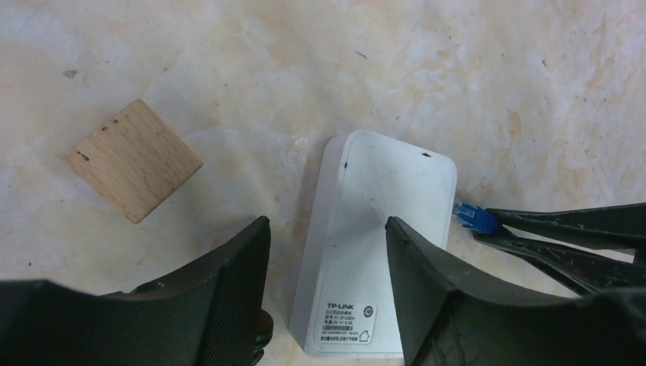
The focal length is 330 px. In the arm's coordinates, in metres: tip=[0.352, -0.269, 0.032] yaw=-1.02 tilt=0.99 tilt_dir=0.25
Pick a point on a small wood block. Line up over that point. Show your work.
Small wood block: pixel (133, 160)
Going straight down, the gripper lands at: (328, 225)
Error right in the image ≈ -0.076 m
Error up in the image ≈ 0.024 m
Image right, in the arm's axes = (cos(yaw), sin(yaw)) = (cos(-1.02), sin(-1.02)) = (0.523, -0.852)
Image up, in the arm's axes = (-sin(yaw), cos(yaw)) = (0.852, 0.523)
Move = error right · image right + error up · image up = -0.076 · (0.523, -0.852) + 0.024 · (0.852, 0.523) = (-0.019, 0.077) m
Target = tip + move = (0.352, -0.269) + (-0.019, 0.077) = (0.333, -0.192) m
Length of the move = √((-0.019)² + 0.077²) = 0.079 m
Already lined up (within 0.02 m)? 0.079 ≥ 0.02, so no
